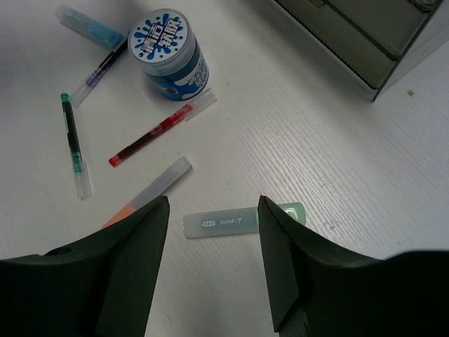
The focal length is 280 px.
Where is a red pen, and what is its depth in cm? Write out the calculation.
Position in the image: (205, 98)
Opposite edges: (111, 164), (213, 93)
Size in pixels = sqrt((213 - 111)^2 + (164 - 93)^2) = 124 px
True size: about 14.0 cm
Depth = focal length * true size / size in pixels = 280 * 14.0 / 124 = 31.6 cm
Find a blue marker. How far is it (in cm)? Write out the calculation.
Position in the image: (97, 31)
Opposite edges: (84, 35), (92, 19)
Size in pixels = sqrt((92 - 84)^2 + (35 - 19)^2) = 18 px
True size: about 2.4 cm
Depth = focal length * true size / size in pixels = 280 * 2.4 / 18 = 37.3 cm
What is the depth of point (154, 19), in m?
0.27
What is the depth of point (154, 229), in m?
0.12
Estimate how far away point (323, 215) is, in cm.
26.0
